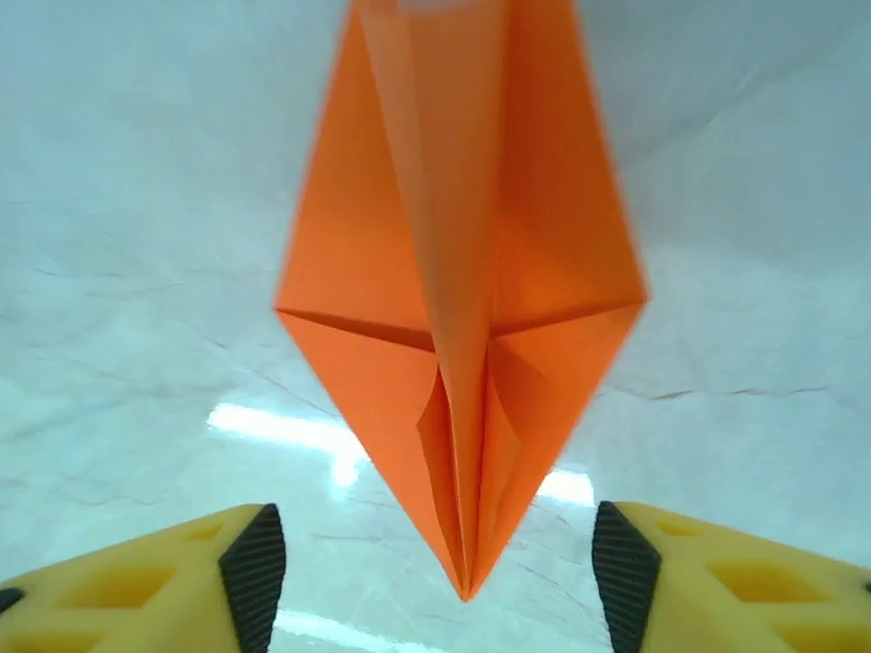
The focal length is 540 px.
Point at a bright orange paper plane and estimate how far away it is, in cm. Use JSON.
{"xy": [500, 234], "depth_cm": 15.5}
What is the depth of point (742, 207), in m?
0.15
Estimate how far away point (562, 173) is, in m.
0.15
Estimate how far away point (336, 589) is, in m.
0.20
